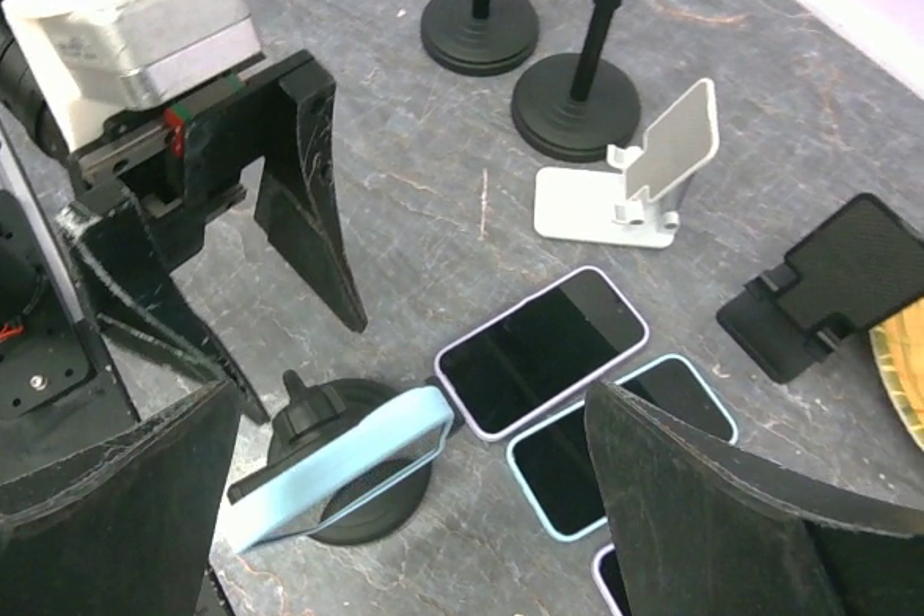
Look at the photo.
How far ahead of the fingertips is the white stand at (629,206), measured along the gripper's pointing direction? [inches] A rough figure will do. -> Roughly 11 in
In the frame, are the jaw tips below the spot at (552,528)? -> No
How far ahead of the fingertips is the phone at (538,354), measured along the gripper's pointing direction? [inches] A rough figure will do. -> Roughly 7 in
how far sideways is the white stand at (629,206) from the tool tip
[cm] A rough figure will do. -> Right by 16 cm
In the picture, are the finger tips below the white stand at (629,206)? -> Yes
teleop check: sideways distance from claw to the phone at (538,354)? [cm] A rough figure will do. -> Right by 9 cm
